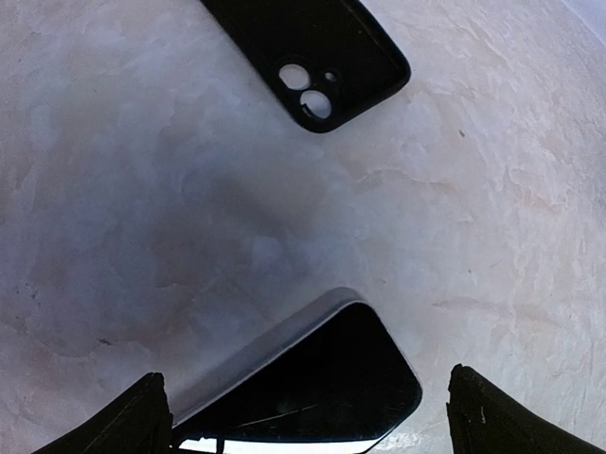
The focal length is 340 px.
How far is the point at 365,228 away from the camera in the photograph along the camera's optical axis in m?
0.156

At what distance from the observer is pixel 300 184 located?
15.0cm

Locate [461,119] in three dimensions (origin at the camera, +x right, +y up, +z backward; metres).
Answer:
(0.097, 0.067, -0.183)

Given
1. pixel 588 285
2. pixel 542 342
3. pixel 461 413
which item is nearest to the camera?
pixel 461 413

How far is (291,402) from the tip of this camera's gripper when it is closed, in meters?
0.043

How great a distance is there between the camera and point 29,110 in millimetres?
119

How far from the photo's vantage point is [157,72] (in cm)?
13.8

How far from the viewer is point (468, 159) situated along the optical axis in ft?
0.591

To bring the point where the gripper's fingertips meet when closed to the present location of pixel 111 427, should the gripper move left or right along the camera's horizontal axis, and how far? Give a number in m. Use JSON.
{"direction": "left", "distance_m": 0.048}

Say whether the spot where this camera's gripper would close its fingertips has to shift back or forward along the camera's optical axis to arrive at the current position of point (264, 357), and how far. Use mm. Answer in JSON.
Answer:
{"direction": "forward", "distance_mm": 43}

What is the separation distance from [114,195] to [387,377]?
5.83 inches

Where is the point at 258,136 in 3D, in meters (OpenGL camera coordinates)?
(-0.021, 0.041, -0.148)

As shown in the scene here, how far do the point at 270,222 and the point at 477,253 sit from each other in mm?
119

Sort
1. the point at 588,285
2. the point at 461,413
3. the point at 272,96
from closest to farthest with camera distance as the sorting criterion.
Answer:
the point at 461,413 < the point at 272,96 < the point at 588,285

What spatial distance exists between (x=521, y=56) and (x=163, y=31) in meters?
0.272

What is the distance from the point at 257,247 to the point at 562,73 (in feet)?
1.102

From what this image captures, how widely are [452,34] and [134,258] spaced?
240 millimetres

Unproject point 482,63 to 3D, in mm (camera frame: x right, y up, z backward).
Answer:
(129, 118, -198)

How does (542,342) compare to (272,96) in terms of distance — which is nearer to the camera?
(272,96)

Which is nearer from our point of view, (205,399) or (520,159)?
(205,399)

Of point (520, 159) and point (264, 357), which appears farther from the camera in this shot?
point (520, 159)

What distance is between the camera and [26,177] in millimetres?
116

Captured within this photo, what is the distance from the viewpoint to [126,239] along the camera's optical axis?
0.418ft

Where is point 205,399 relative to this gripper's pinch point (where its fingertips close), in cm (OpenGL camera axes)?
(-4.4, -2.4, -3.4)

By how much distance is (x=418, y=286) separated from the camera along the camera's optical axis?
0.527 feet

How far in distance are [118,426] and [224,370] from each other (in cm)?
6.9

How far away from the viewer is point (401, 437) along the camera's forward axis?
149mm
